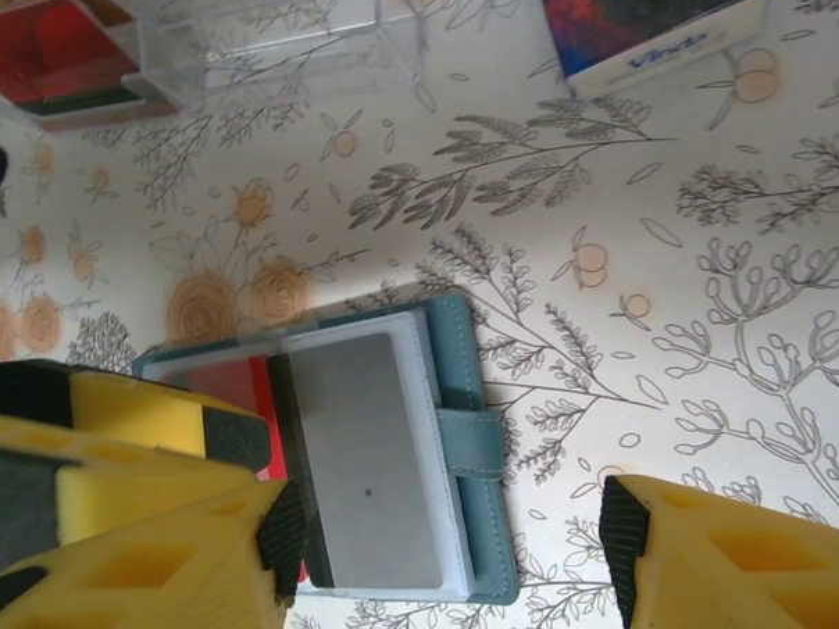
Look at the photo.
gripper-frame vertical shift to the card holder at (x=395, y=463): 5.6 cm down
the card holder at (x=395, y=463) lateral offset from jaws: 1.8 cm left
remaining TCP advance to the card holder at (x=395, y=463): 7.2 cm
